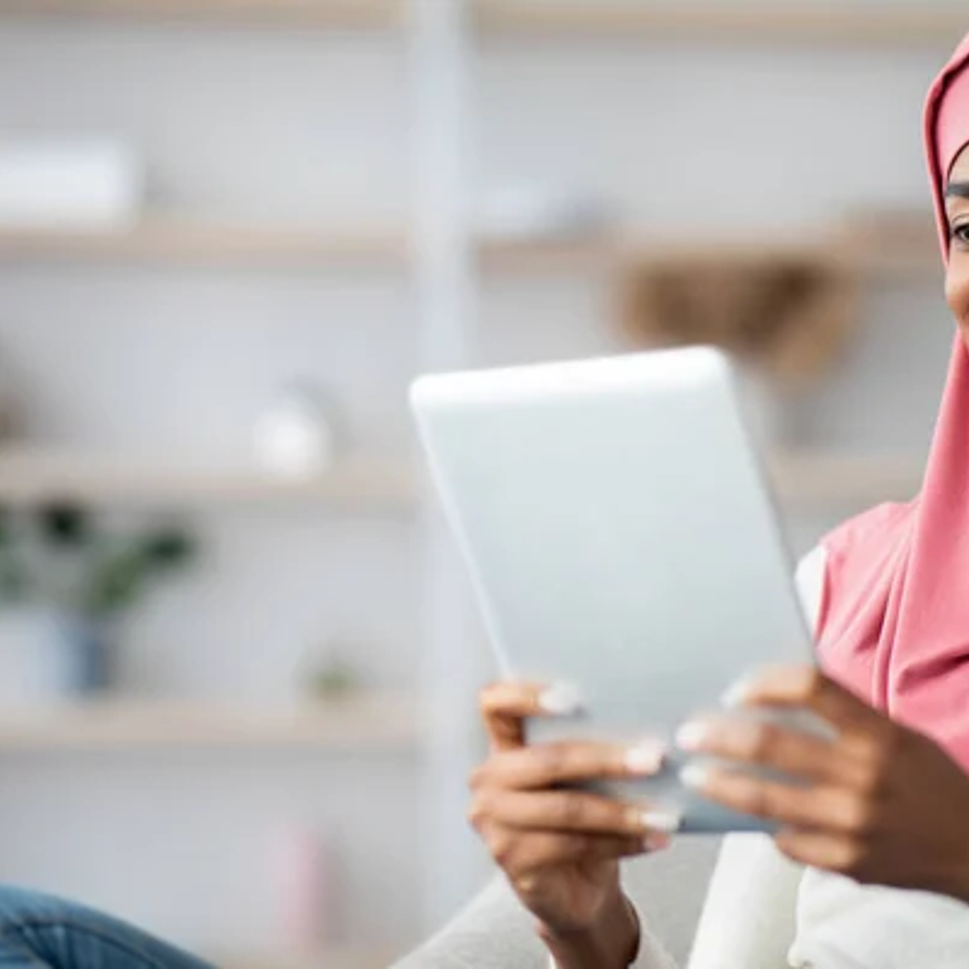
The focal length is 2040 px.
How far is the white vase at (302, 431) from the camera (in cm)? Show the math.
Edges: (296, 383), (296, 478)
Real size ≈ 17.5 cm
Apparent size = 478 − 383 = 95 px
Distance = focal length × real size ÷ apparent size = 2040 × 17.5 ÷ 95 = 375.8 cm
